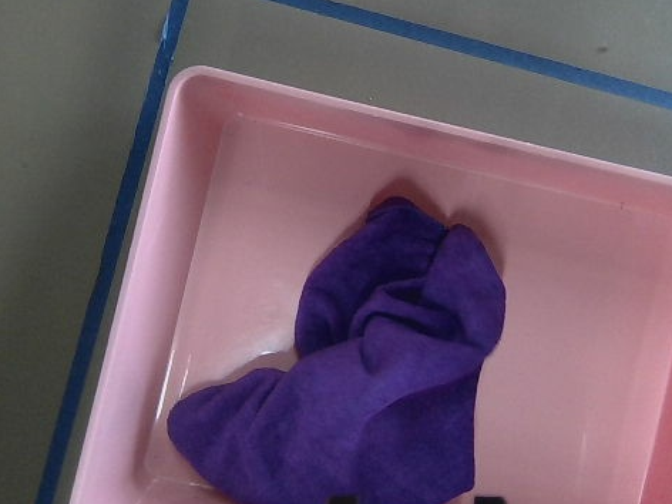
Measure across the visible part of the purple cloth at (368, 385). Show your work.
Physical span ~ 14.0 cm
Edges: (297, 313), (470, 487)
Span in pixels = sqrt((470 - 297)**2 + (487 - 313)**2) = 245 px
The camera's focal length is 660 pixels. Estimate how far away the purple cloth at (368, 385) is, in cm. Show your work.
Distance = focal length * physical span / span in pixels = 660 * 14.0 / 245 = 37.7 cm
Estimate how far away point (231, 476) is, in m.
0.365
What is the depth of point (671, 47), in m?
0.414
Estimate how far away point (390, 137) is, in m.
0.372
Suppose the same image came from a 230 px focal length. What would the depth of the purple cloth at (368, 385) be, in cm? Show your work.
Distance = focal length * physical span / span in pixels = 230 * 14.0 / 245 = 13.1 cm
